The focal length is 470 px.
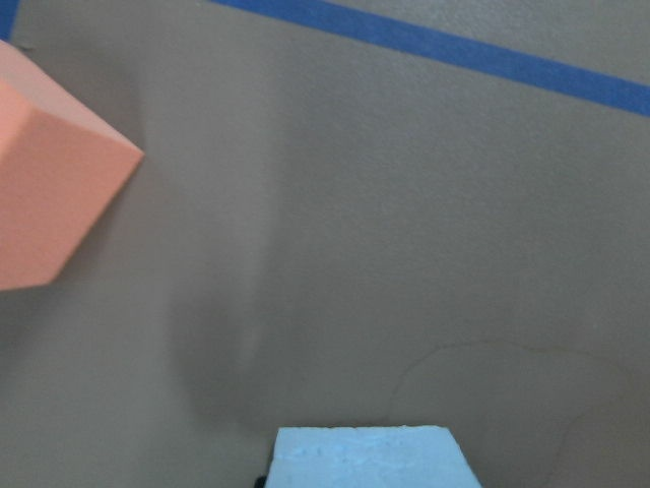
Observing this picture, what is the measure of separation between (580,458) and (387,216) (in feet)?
0.358

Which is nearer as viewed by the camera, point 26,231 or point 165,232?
point 26,231

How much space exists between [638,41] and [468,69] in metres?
0.059

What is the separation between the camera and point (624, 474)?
0.538ft

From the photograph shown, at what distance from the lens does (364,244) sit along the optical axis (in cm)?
16.8

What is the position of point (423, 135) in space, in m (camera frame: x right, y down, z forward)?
(0.035, -0.038, 0.166)

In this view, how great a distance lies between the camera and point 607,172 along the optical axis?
163 mm

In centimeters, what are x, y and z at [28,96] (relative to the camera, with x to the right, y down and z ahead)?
(-7.4, -3.7, 11.7)

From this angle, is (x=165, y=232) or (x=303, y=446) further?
(x=165, y=232)

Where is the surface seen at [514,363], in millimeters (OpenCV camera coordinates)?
(67, 43, 165)

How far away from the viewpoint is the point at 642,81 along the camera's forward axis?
162 mm

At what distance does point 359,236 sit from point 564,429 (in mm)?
99

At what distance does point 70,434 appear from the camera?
17.3 cm

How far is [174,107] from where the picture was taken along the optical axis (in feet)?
0.558

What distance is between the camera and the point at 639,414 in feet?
0.537

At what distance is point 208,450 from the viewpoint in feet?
0.562

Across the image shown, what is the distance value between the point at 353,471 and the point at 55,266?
0.122 metres

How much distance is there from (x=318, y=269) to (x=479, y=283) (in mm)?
57

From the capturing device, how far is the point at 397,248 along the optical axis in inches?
6.57

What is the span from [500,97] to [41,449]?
211mm
